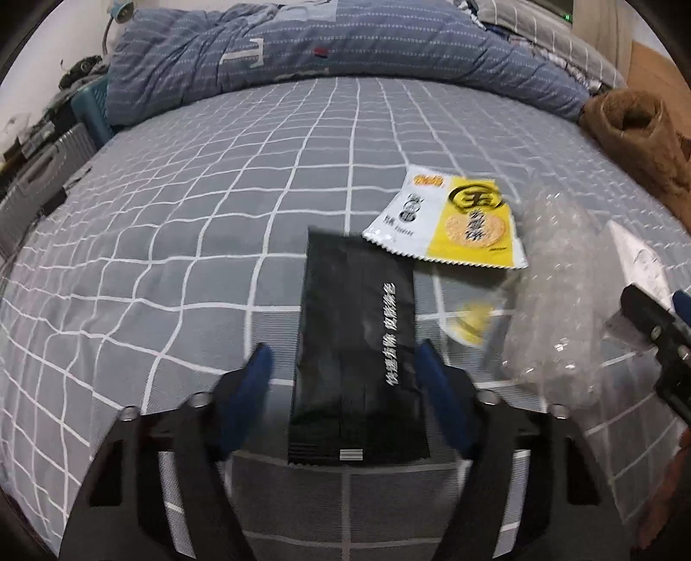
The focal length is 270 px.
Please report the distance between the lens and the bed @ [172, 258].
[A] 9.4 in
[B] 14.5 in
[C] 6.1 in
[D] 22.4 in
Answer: [C]
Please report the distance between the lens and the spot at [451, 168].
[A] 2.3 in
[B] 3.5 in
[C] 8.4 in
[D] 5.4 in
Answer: [C]
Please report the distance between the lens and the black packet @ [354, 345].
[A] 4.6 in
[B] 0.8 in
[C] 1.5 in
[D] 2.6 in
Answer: [A]
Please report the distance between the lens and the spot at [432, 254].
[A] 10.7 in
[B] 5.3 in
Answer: [B]
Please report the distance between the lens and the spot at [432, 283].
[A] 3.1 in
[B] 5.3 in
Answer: [B]
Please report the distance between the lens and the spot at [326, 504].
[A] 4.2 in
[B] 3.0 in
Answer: [B]
